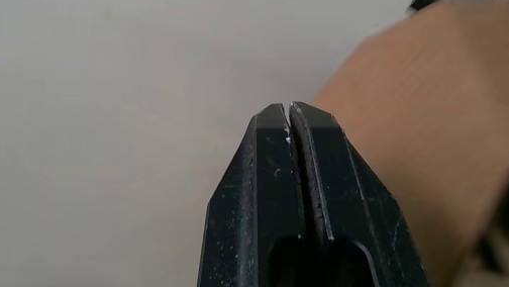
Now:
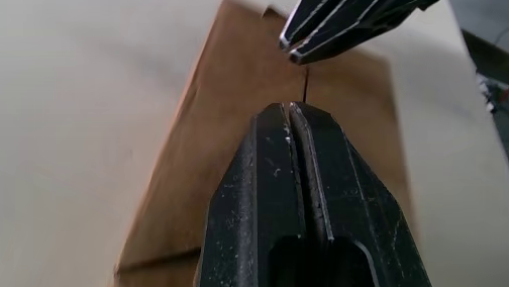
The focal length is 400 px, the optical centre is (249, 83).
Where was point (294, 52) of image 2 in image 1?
moved
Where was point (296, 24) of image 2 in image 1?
moved
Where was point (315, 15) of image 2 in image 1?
moved
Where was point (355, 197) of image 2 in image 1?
on the gripper
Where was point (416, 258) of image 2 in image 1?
on the gripper
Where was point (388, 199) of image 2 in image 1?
on the gripper
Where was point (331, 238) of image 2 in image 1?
on the gripper
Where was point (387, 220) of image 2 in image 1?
on the gripper
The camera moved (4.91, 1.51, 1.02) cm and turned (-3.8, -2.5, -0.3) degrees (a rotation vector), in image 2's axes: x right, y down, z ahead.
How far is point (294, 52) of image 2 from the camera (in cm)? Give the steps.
Match in image 1: it moved, so can't triangulate
Depth by eye ≈ 10.7 cm
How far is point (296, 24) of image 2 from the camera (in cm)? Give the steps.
Match in image 1: it moved, so can't triangulate
Depth by eye ≈ 10.8 cm
